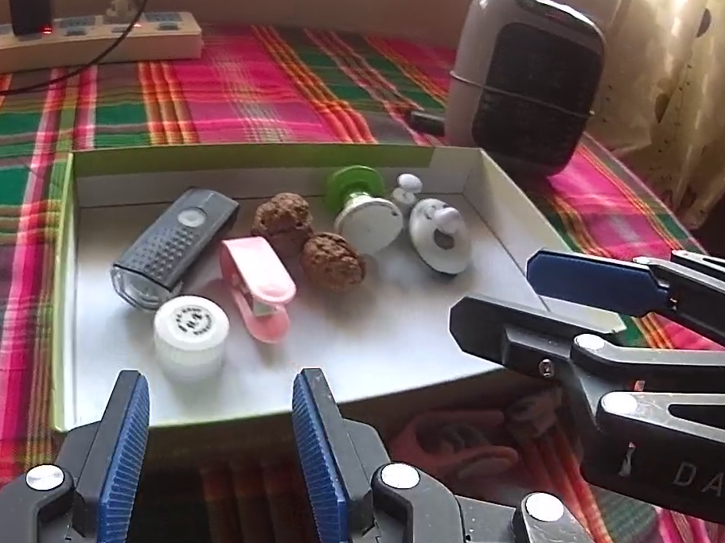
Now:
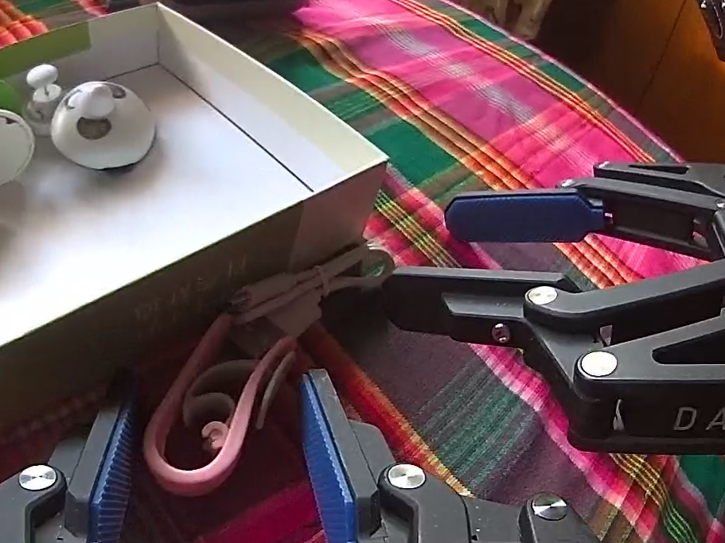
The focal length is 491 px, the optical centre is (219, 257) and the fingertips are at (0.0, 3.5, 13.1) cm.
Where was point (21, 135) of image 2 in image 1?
[396, 226]
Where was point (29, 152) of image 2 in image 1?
[392, 238]
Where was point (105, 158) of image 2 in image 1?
[443, 264]
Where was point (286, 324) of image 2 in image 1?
[540, 426]
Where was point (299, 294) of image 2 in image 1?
[550, 406]
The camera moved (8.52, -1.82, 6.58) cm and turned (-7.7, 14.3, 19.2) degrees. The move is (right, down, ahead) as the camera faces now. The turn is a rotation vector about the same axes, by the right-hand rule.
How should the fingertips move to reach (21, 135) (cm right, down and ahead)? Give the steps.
In image 1: (396, 226)
Lens distortion: too large to triangulate
Depth ≈ 16.5 cm
Right of the camera ≈ -7.2 cm
Down from the camera ≈ -4.4 cm
From the fingertips = (right, down, depth) - fingertips = (-7.2, -4.4, 16.5) - (0.0, 3.5, 13.1) = (-7.2, -7.9, 3.4) cm
Would the fingertips close on that exact spot? no
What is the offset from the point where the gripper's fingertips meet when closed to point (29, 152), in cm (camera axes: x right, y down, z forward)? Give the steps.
In image 1: (392, 238)
Lens distortion: too large to triangulate
Depth ≈ 17.2 cm
Right of the camera ≈ -7.1 cm
Down from the camera ≈ -3.9 cm
From the fingertips = (right, down, depth) - fingertips = (-7.1, -3.9, 17.2) - (0.0, 3.5, 13.1) = (-7.1, -7.4, 4.1) cm
Would the fingertips close on that exact spot? no
